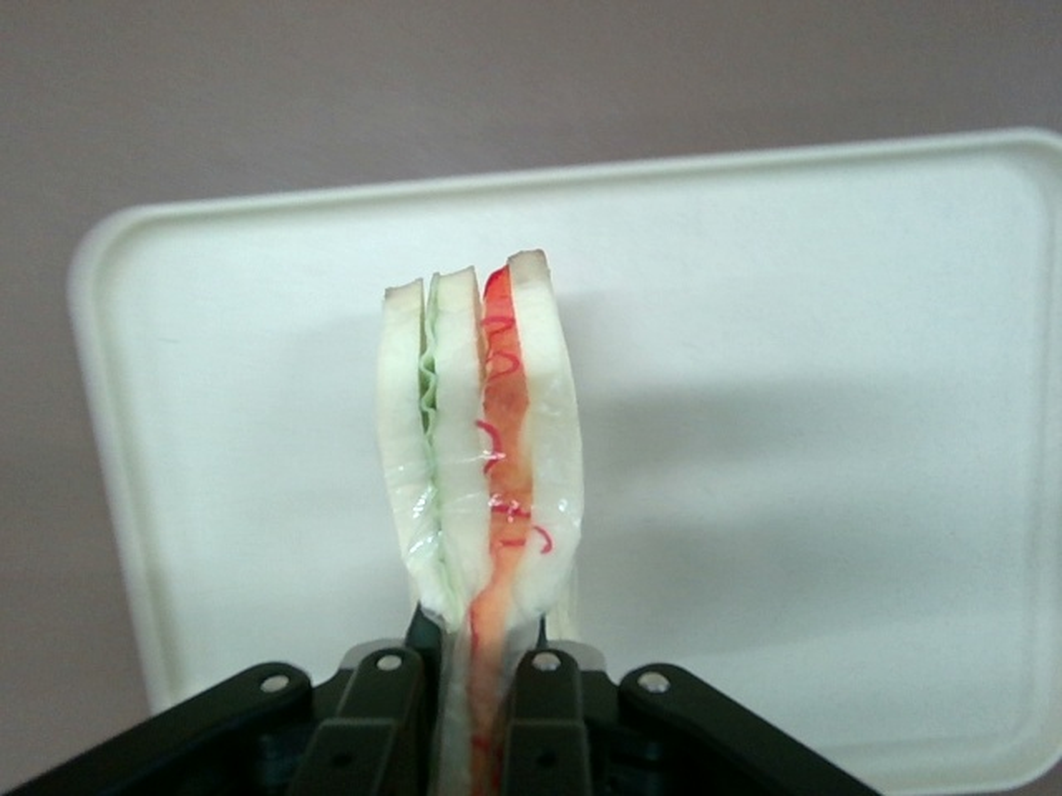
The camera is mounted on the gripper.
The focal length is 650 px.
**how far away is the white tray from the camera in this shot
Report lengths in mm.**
252 mm.

